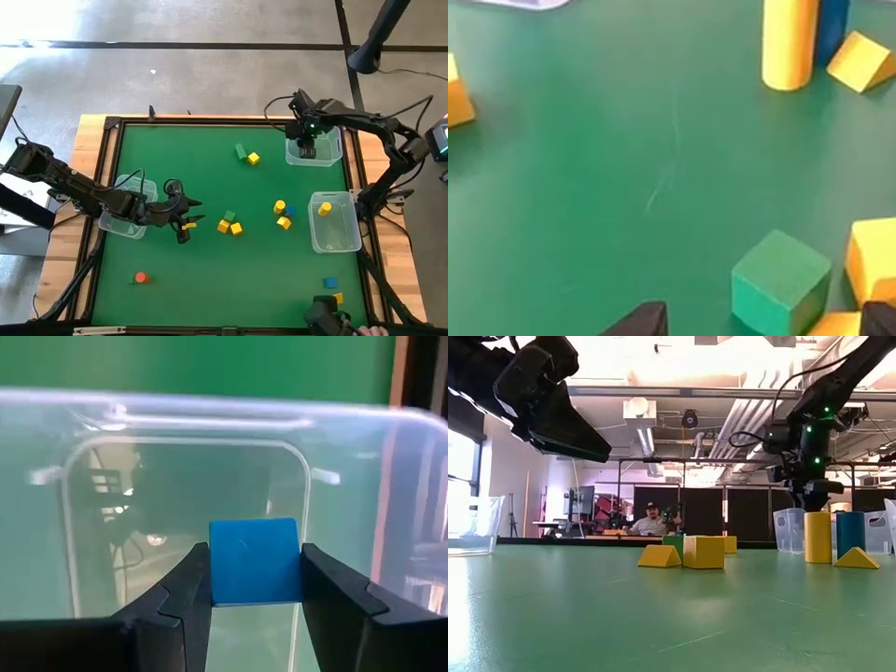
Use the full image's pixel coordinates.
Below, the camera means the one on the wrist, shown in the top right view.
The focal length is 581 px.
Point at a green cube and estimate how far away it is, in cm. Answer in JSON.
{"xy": [781, 283], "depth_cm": 22.2}
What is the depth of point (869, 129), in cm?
32.8
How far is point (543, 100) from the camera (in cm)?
35.9
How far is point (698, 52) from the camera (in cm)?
38.6
